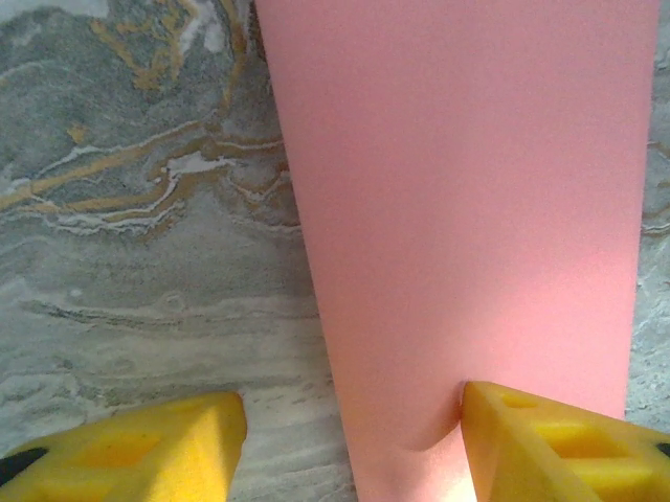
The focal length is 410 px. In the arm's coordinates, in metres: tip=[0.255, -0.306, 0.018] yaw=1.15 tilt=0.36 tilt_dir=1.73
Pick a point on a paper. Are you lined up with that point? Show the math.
Paper: at (461, 209)
Where the gripper would land: (340, 396)
Error right in the image ≈ 0.026 m
Error up in the image ≈ 0.044 m
Image right, in the arm's axes = (cos(yaw), sin(yaw)) = (cos(1.15), sin(1.15)) = (0.408, 0.913)
Image up, in the arm's axes = (-sin(yaw), cos(yaw)) = (-0.913, 0.408)
Move = error right * image right + error up * image up = 0.026 * (0.408, 0.913) + 0.044 * (-0.913, 0.408) = (-0.030, 0.042) m
Target = tip + move = (0.255, -0.306) + (-0.030, 0.042) = (0.225, -0.264) m
Distance to move = sqrt((-0.030)^2 + 0.042^2) = 0.052 m
Lined up (within 0.02 m)? 0.052 >= 0.02, so no
